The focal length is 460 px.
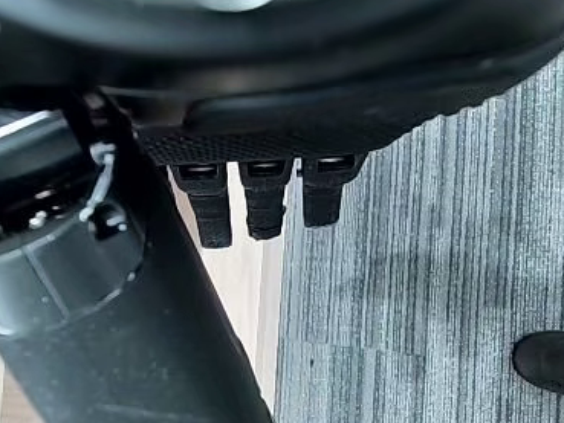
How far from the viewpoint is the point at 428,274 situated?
64.6 cm

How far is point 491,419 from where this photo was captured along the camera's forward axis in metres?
0.587

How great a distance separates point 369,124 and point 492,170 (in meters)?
0.611

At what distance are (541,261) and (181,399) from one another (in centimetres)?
60.4

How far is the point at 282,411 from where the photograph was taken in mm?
684

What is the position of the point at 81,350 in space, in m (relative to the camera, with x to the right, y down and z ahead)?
(-0.037, 0.026, 0.080)

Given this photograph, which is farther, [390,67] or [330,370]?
[330,370]

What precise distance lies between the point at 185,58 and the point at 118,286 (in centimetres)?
4.1

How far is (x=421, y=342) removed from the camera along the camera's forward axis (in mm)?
632

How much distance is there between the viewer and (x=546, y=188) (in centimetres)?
61.9

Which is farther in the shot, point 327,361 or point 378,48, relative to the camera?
point 327,361

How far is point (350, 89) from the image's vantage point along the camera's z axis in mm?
73

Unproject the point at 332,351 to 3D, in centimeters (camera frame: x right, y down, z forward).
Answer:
(7.1, 20.4, 67.4)

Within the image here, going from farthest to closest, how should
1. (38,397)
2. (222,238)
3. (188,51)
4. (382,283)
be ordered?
(382,283) > (222,238) > (38,397) > (188,51)

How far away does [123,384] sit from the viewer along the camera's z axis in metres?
0.087

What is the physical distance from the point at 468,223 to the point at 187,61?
0.629 meters

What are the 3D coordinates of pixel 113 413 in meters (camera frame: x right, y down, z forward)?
(-0.035, 0.041, 0.088)

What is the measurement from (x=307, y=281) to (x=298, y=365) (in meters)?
0.128

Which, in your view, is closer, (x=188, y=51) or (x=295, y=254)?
(x=188, y=51)

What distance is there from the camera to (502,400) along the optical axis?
0.587 metres

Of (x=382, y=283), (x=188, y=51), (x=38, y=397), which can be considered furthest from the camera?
(x=382, y=283)

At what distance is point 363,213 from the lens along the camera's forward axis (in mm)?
697

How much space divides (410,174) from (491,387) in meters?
0.290
